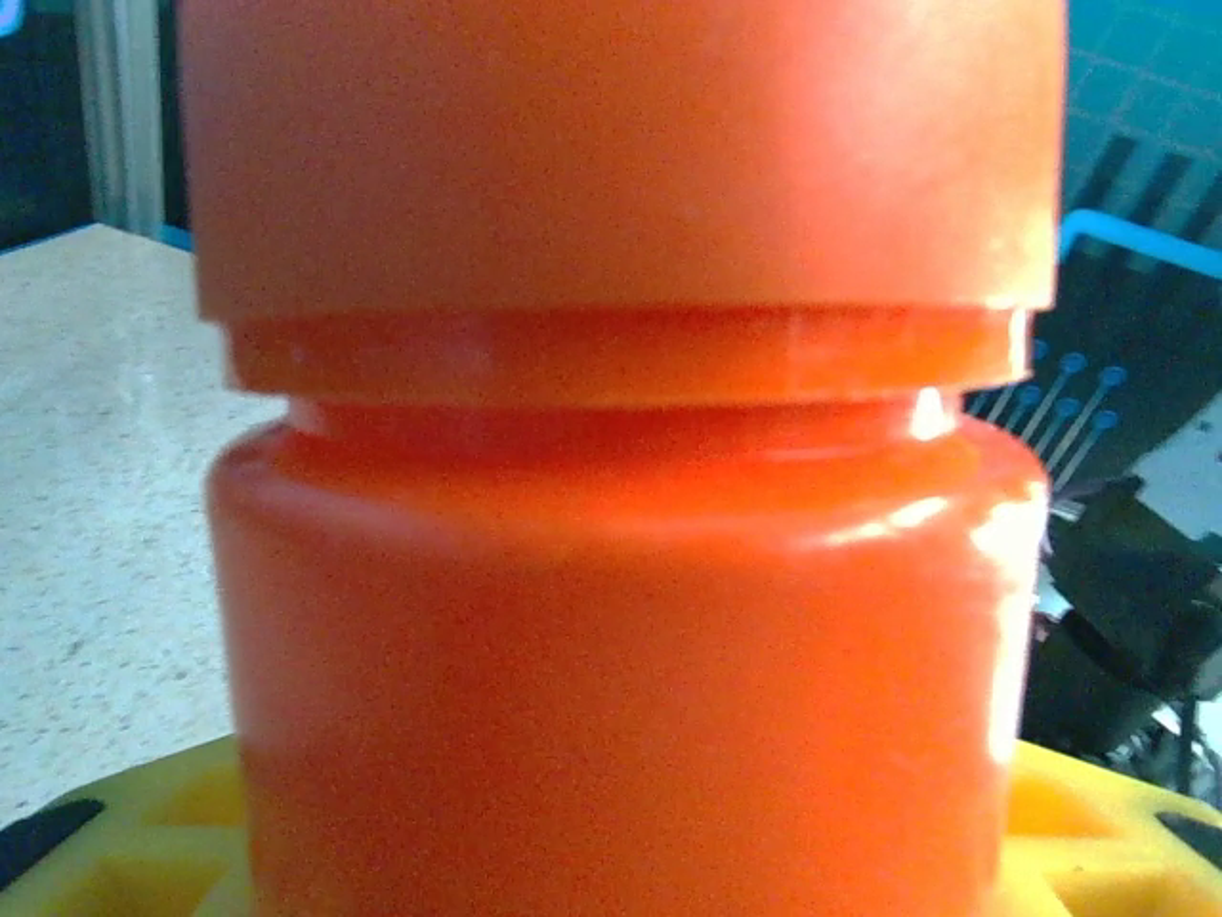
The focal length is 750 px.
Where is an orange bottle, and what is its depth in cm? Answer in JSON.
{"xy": [625, 545], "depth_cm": 4.2}
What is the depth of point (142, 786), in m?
0.065
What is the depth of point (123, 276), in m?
0.576
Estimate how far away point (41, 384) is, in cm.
44.0
